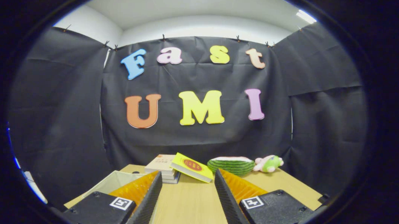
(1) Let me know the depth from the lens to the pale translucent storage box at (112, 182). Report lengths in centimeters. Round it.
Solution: ~34 cm
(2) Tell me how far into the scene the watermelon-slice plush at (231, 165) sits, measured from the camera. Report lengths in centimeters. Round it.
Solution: ~63 cm
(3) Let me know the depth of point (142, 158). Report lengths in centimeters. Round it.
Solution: ~91 cm
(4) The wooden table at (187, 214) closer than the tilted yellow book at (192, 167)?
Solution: yep
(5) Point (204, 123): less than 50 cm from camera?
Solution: nope
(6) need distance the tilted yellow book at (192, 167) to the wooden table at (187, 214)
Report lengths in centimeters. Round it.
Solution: ~33 cm
